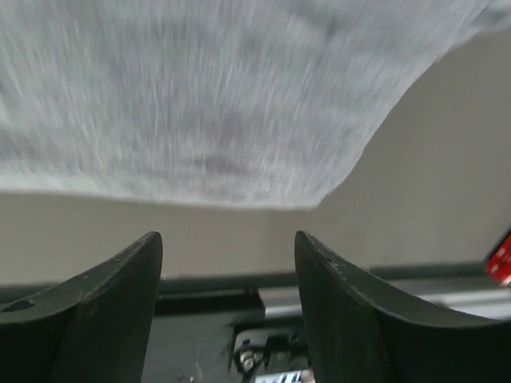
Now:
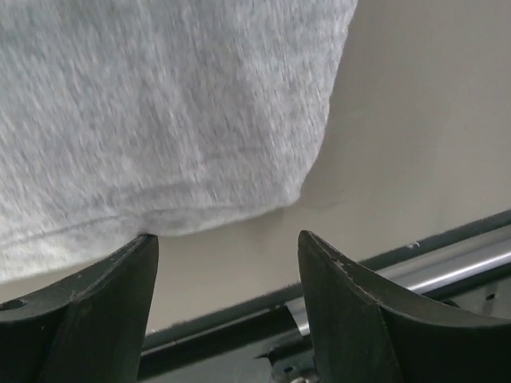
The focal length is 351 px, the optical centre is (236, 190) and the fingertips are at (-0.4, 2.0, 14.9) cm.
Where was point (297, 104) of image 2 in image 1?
[346, 143]
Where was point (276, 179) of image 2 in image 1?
[314, 186]
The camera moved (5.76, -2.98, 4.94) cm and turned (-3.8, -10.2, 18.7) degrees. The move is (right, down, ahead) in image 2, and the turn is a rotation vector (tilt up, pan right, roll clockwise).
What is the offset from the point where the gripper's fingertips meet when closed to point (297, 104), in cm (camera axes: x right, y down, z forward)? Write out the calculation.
Match in image 1: (346, 143)
Lens distortion: small
With the camera's turn undone = (346, 143) rotated by (3.8, 10.2, -18.7) degrees = (393, 69)
Parallax in x = 393 - 297 = 96 px
Pixels from centre = 393 - 236 = 157 px
Depth = (focal length * move right - pixels from centre * move ahead) / parallax = (351 * 5.76 - 157 * 4.94) / 96 = (2021.76 - 775.58) / 96 = 1246.18 / 96 = 13.0 cm
Right of the camera = (x - centre x) * depth / focal length = (297 - 236) * 13.0 / 351 = 2.3 cm
Down from the camera = (y - centre y) * depth / focal length = (104 - 190) * 13.0 / 351 = -3.2 cm
Offset = (right, down, depth) - fingertips = (2.3, -3.2, 13.0) - (-0.4, 2.0, 14.9) = (2.7, -5.2, -1.9) cm
Between the fingers? no
